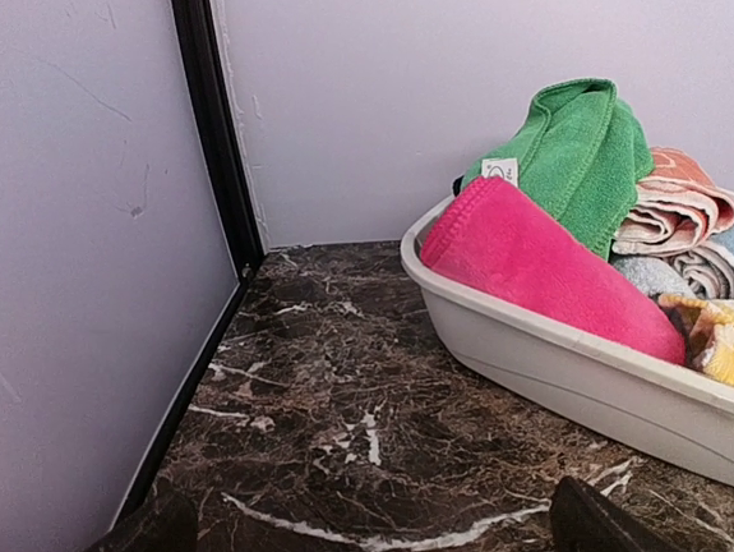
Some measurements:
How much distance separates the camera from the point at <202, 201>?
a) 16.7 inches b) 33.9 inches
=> a)
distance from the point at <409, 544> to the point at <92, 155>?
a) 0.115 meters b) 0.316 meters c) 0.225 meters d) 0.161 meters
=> b)
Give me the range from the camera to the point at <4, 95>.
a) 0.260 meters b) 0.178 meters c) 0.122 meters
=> b)
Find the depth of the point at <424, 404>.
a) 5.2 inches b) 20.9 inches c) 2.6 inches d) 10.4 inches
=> d)
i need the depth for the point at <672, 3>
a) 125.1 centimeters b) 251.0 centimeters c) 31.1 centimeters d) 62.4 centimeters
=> c)
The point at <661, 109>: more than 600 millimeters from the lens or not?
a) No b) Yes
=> a)
